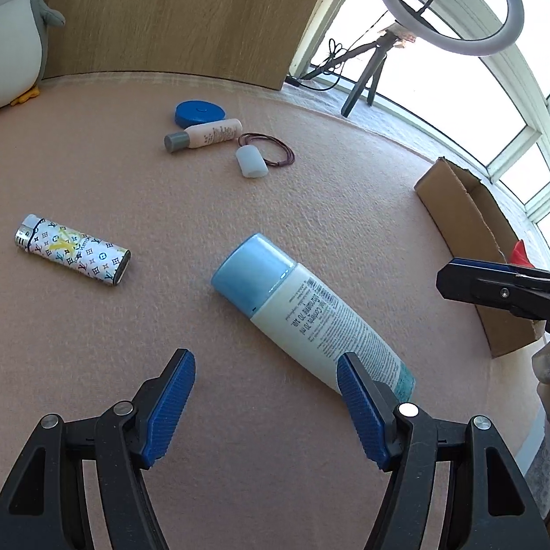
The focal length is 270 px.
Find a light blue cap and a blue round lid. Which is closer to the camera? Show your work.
Light blue cap: pixel (254, 274), depth ≈ 13.6 cm
Blue round lid: pixel (200, 112), depth ≈ 21.9 cm
Compare the depths: 13.6 < 21.9
Closer: light blue cap
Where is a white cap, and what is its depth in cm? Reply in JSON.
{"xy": [250, 161], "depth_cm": 20.7}
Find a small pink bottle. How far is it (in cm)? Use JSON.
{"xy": [205, 134], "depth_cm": 20.0}
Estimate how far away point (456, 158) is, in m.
0.61
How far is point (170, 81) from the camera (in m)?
0.27
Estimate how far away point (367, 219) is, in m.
0.24
